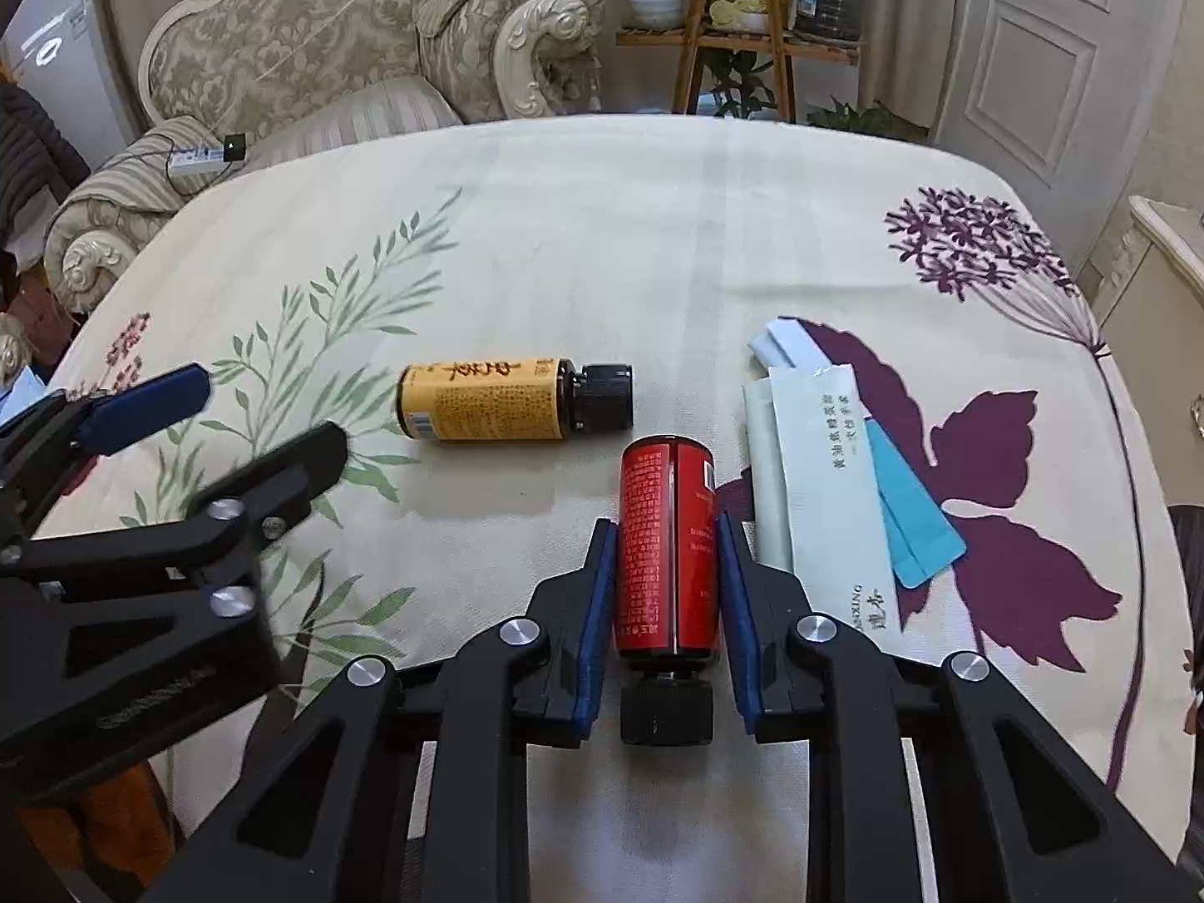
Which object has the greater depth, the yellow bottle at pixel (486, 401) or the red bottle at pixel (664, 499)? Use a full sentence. Between the yellow bottle at pixel (486, 401) and the red bottle at pixel (664, 499), the greater distance from the camera belongs to the yellow bottle.
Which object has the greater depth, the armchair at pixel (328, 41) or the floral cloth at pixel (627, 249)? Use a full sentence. Between the armchair at pixel (328, 41) and the floral cloth at pixel (627, 249), the greater distance from the camera belongs to the armchair.
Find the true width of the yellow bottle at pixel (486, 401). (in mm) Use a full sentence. The true width of the yellow bottle at pixel (486, 401) is 24 mm.
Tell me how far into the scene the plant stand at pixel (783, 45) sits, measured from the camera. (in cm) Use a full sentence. Relative to the camera, the plant stand at pixel (783, 45) sits at a depth of 92.0 cm.
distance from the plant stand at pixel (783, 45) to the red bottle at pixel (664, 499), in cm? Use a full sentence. The distance separating the plant stand at pixel (783, 45) and the red bottle at pixel (664, 499) is roughly 119.6 cm.
